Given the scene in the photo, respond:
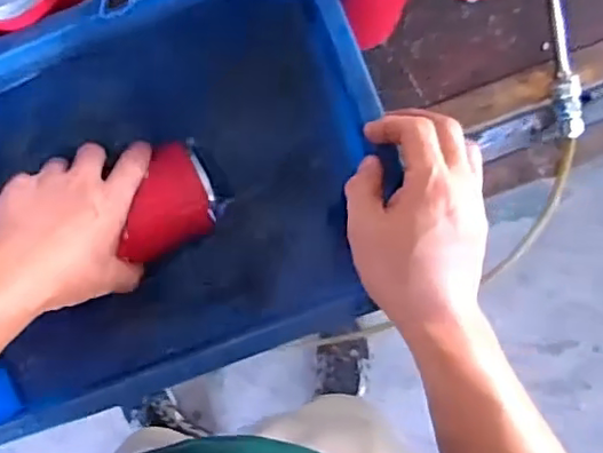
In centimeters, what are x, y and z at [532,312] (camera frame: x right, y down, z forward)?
(46.8, 17.9, 142.9)

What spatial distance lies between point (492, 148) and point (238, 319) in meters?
0.283

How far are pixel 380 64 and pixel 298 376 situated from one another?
2.939 ft

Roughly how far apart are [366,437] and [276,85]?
33.3 centimetres

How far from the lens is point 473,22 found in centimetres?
65.2

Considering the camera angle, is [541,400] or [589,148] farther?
[541,400]

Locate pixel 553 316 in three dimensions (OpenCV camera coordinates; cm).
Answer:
(50.3, 18.4, 141.4)

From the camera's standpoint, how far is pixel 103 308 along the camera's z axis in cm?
58.1

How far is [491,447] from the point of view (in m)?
0.403

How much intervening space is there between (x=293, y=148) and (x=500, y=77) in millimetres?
212

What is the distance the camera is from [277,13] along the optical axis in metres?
0.559

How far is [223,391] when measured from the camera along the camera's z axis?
1382 millimetres

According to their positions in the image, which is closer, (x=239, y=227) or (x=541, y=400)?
(x=239, y=227)

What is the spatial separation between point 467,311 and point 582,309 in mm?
1065

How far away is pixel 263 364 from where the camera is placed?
1405mm

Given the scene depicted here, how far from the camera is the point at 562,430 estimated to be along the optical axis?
4.488 feet

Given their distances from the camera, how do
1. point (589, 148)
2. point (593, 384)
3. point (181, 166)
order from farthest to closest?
1. point (593, 384)
2. point (589, 148)
3. point (181, 166)

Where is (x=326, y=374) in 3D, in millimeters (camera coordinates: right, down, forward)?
(46, 296, 1333)

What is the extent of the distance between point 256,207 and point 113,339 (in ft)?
0.577

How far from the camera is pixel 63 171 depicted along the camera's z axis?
492 mm

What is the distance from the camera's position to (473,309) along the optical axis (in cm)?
44.2

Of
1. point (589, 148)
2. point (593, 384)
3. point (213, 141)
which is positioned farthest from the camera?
point (593, 384)

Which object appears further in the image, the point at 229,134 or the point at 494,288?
the point at 494,288
